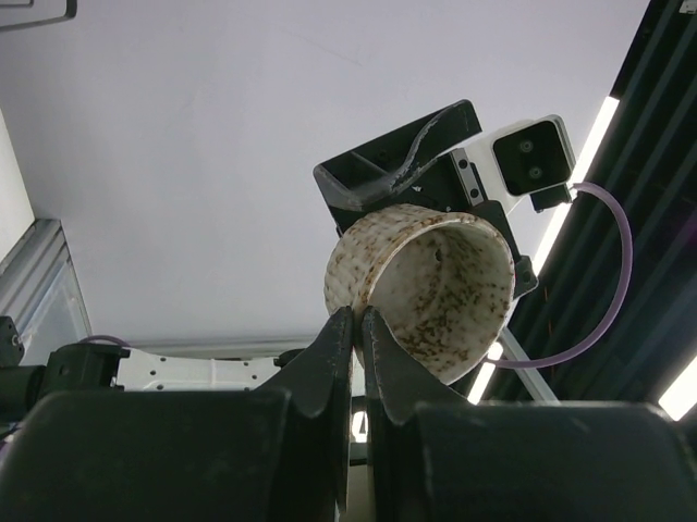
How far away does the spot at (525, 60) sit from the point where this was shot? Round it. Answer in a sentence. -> The camera is separated from the spot at (525, 60) by 0.67 m.
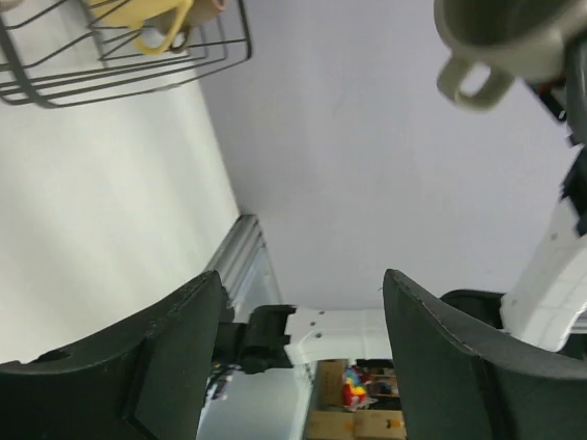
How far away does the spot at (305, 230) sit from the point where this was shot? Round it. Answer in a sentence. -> The camera is separated from the spot at (305, 230) by 0.85 m.
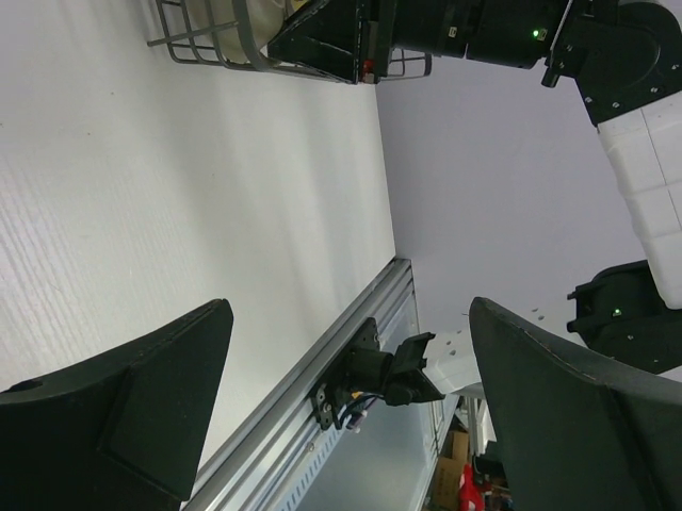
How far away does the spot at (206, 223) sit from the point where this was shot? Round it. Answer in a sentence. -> The camera is separated from the spot at (206, 223) by 0.38 m.
